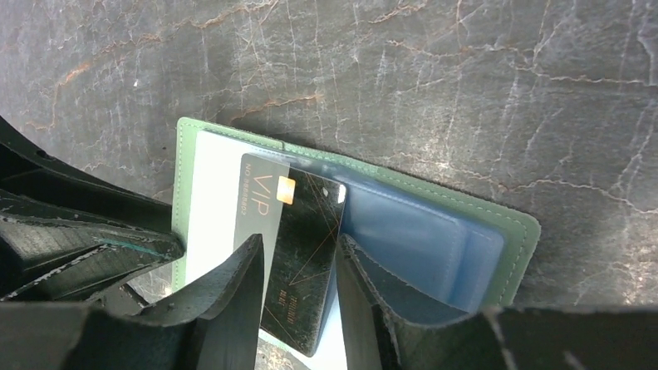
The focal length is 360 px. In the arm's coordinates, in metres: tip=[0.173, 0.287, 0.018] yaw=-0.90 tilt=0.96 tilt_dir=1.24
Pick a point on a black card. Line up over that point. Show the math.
Black card: at (309, 195)
Spot straight below the gripper: (306, 239)
Gap right in the image ~ 0.003 m
Gap up in the image ~ 0.020 m
Image right, in the arm's axes = (cos(yaw), sin(yaw)) = (cos(-0.90), sin(-0.90)) = (0.622, -0.783)
Image up, in the arm's axes = (-sin(yaw), cos(yaw)) = (0.783, 0.622)
Move = gap right * image right + gap up * image up = 0.003 * (0.622, -0.783) + 0.020 * (0.783, 0.622) = (0.018, 0.010) m
New position = tip + move = (0.173, 0.287) + (0.018, 0.010) = (0.191, 0.297) m
Distance to move = sqrt(0.018**2 + 0.010**2) = 0.021 m
Lined up before the move (within 0.02 m)? 0.021 >= 0.02, so no
